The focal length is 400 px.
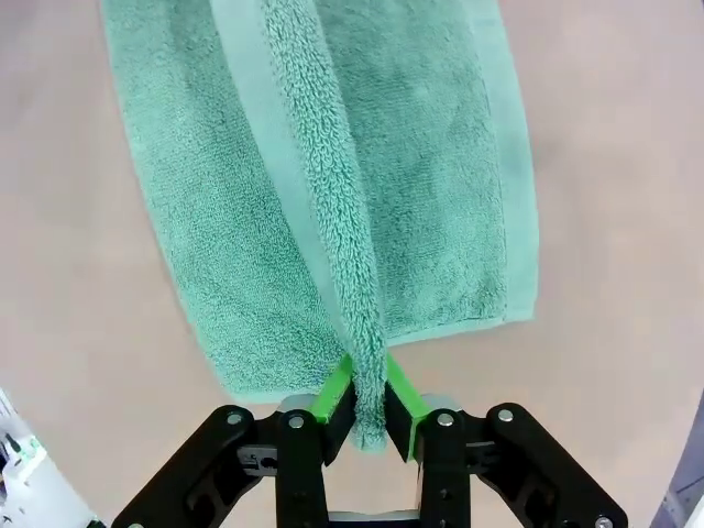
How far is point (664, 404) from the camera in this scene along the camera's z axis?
0.236 metres

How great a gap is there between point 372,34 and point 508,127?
7.7 cm

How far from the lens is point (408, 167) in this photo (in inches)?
6.98

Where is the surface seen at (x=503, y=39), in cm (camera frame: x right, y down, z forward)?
(7.0, -10.9, 15.7)

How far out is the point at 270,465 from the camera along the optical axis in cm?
10.4

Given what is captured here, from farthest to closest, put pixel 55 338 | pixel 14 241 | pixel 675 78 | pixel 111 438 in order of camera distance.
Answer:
pixel 111 438 > pixel 55 338 > pixel 14 241 > pixel 675 78

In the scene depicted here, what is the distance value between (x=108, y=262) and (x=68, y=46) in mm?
133

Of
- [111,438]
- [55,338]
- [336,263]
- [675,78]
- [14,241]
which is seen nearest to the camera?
[336,263]

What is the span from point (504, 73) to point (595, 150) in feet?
0.215

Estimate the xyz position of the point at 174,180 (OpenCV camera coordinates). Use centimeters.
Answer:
(-9.1, -4.6, 18.6)

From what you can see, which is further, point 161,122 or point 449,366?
point 449,366

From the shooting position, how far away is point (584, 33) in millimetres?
157

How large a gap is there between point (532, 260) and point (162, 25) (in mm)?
226

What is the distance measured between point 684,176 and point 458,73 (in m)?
0.158

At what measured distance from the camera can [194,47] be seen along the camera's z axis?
0.521 ft

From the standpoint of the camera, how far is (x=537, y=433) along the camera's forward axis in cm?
9.8

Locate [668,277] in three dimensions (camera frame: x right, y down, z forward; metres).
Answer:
(0.201, 0.004, 0.200)

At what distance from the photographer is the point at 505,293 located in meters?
0.203

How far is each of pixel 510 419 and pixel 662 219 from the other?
0.179m

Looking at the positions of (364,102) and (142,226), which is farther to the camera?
(142,226)

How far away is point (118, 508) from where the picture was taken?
29.1 cm

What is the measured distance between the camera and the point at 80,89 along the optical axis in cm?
17.1

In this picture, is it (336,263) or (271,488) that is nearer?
(336,263)
